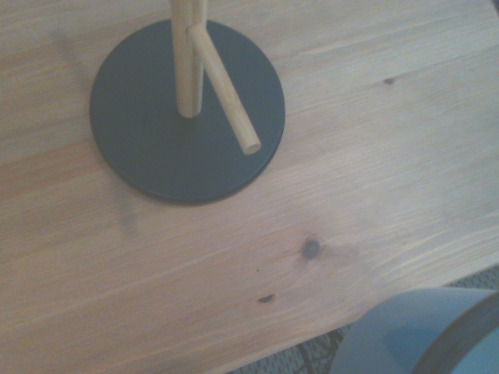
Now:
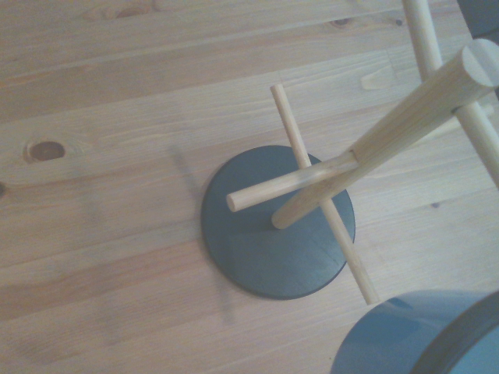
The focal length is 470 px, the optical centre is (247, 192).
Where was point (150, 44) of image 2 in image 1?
out of view
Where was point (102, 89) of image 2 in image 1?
out of view
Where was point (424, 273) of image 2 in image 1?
[376, 163]
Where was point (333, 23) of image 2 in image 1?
out of view
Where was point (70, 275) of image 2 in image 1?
out of view
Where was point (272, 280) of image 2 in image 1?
[180, 180]
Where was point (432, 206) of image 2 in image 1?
[385, 82]
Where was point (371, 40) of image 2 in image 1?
out of view
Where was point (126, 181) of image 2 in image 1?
out of view
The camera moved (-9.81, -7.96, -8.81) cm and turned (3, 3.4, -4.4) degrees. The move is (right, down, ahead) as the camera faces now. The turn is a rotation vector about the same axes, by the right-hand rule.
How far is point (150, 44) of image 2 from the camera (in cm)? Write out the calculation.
Match in image 1: out of view, so can't triangulate
Depth ≈ 50.5 cm
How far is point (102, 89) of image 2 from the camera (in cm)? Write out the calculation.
Match in image 1: out of view, so can't triangulate
Depth ≈ 48.6 cm
